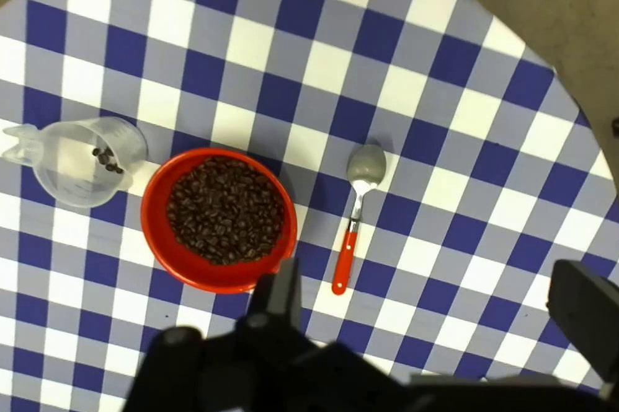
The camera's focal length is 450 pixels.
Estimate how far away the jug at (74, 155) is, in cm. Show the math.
Physical size ≈ 9.1 cm
Endpoints: (72, 121), (79, 208)
Size in the image = sqrt((79 - 72)^2 + (208 - 121)^2) = 87 px
Distance from the camera = focal length * physical size / size in the image = 450 * 9.1 / 87 = 47.1 cm
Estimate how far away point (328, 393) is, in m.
0.086
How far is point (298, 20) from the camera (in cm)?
44.8
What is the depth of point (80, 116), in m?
0.491
